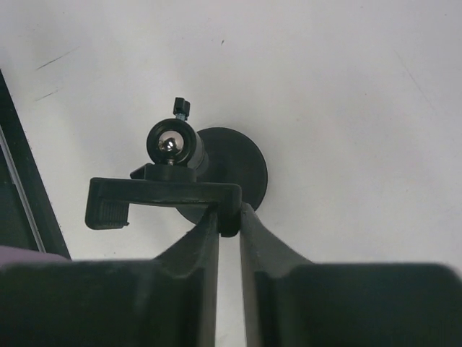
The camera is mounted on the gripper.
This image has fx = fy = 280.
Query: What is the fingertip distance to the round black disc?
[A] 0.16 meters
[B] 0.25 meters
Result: A
